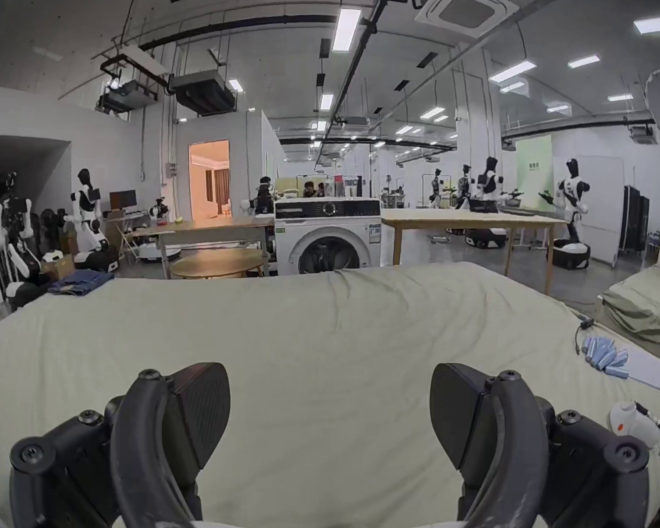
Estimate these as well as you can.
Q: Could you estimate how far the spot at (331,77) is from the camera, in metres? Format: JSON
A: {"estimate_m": 6.992}
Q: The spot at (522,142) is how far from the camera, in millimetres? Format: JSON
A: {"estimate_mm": 3670}
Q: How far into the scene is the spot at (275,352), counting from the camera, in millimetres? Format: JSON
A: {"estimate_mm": 477}
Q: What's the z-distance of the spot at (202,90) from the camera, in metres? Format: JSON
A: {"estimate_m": 3.881}
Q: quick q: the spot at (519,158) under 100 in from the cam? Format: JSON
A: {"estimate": false}
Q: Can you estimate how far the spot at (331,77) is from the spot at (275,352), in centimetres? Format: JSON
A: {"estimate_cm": 924.7}
